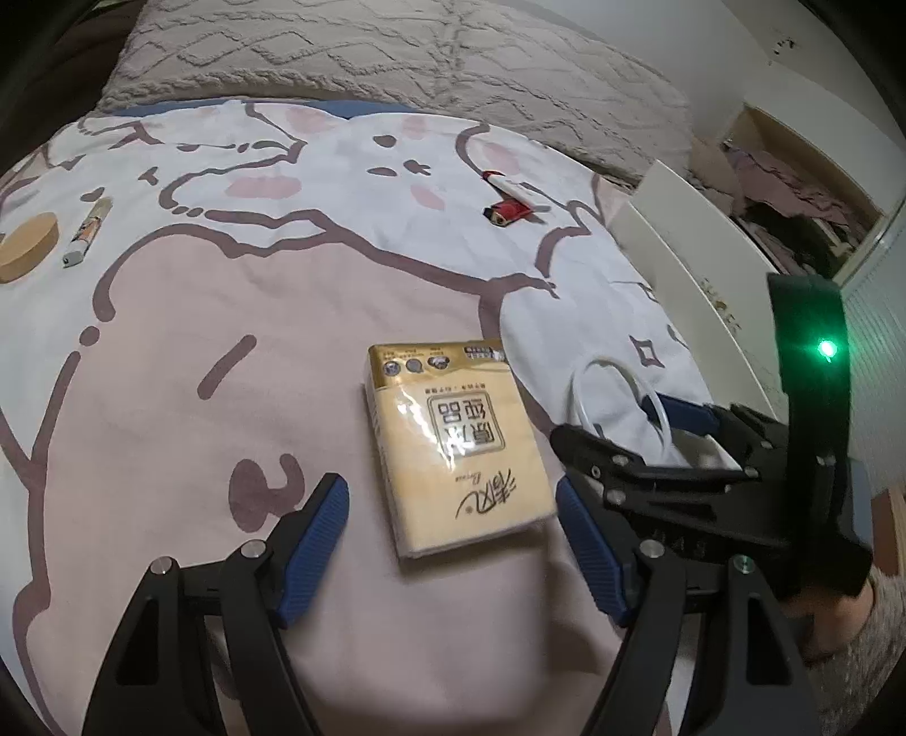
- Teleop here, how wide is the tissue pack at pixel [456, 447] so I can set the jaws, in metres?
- Probably around 0.053m.
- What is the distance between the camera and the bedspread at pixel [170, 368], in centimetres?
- I'd say 10.8cm.
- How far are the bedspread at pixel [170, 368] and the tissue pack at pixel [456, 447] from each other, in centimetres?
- 11.9cm
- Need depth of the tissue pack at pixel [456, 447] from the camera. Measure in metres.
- I'd estimate 0.108m.
